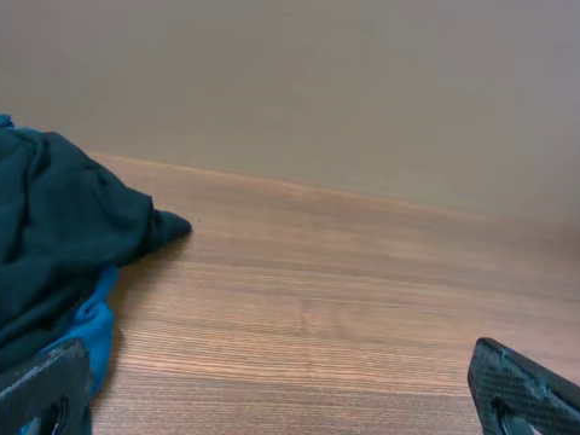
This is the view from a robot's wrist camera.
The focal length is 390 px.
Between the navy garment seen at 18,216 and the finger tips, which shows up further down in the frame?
The finger tips are further down in the frame.

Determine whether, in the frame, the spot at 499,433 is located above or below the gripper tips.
The spot at 499,433 appears below the gripper tips in the frame.

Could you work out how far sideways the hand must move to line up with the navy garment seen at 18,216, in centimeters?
To line the gripper up with the navy garment seen at 18,216, it needs to move 19.6 centimeters to the left.

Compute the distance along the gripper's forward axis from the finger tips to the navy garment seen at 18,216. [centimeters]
The remaining forward travel before the fingers are even with the navy garment seen at 18,216 is 18.9 centimeters.

